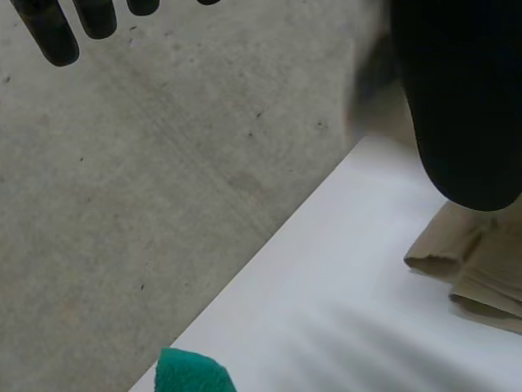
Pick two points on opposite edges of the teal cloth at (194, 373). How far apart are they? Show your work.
Physical size: about 5.2 cm
Edge pixels: (155, 373), (227, 373)
Size in pixels = 227 - 155 = 72 px
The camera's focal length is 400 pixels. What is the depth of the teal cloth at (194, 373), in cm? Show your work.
Distance = focal length * physical size / size in pixels = 400 * 5.2 / 72 = 28.9 cm
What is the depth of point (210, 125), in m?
0.698
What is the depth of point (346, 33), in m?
0.771
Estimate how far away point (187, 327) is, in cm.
65.7
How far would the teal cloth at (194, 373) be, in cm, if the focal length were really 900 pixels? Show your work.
Distance = focal length * physical size / size in pixels = 900 * 5.2 / 72 = 65.0 cm
